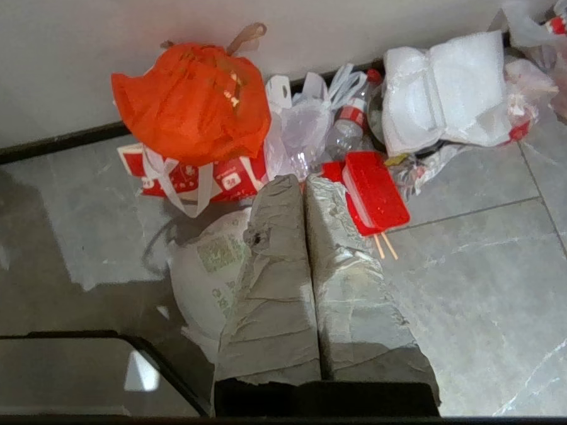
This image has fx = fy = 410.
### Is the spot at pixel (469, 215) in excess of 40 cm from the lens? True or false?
True

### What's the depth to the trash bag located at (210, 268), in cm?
69 cm

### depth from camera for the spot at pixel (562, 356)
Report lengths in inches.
31 in

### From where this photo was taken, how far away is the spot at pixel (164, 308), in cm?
81 cm

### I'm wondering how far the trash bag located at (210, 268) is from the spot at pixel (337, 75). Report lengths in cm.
50 cm

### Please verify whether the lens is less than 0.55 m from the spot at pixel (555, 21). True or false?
False

